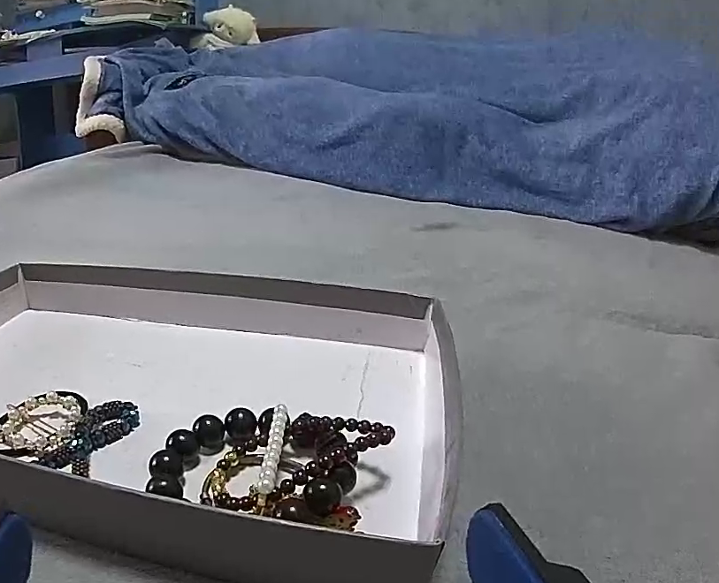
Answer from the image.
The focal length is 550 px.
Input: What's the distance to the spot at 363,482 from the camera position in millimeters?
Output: 215mm
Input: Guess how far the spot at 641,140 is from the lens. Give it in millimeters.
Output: 828mm
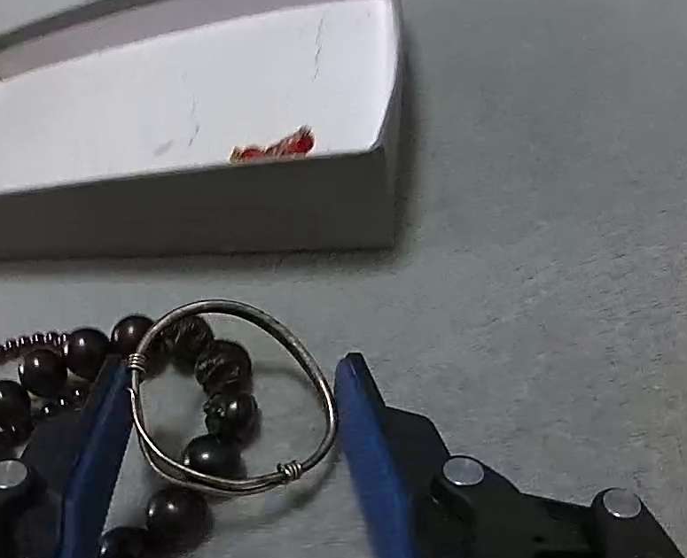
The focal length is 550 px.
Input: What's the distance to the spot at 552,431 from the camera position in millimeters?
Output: 119mm
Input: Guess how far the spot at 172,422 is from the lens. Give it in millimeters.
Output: 136mm
